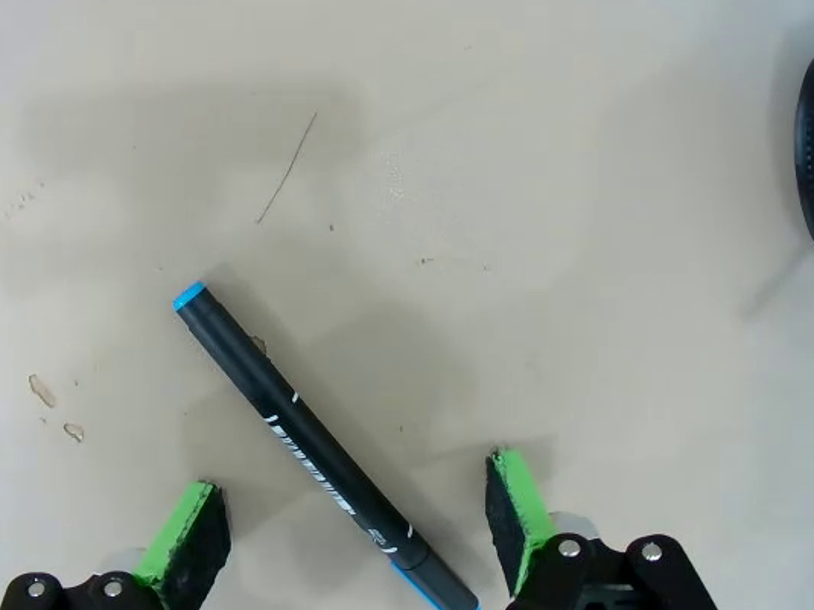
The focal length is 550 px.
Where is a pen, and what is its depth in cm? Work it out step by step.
Location: (323, 470)
Opposite edges: (309, 472), (340, 446)
Apparent span = √((340 − 309)² + (472 − 446)²) = 40 px
Physical span ≈ 1.0 cm
Depth = focal length × physical span ÷ apparent span = 550 × 1.0 ÷ 40 = 13.8 cm
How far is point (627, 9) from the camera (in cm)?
11.2
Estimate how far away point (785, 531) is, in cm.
17.4
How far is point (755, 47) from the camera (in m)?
0.114
